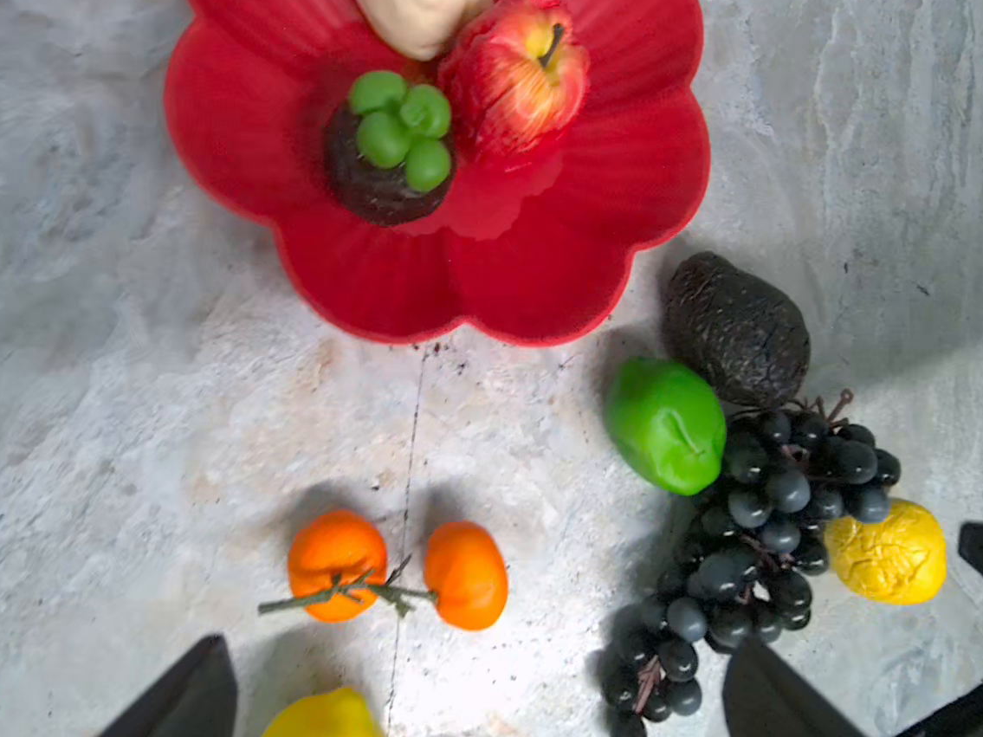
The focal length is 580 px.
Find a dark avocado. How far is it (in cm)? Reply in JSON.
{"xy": [735, 330], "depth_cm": 28.0}
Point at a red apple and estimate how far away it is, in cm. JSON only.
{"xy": [516, 67], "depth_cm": 24.7}
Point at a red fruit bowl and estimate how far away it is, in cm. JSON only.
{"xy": [516, 261], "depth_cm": 29.2}
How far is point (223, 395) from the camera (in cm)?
26.9
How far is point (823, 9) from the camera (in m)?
0.383
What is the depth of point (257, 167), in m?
0.255
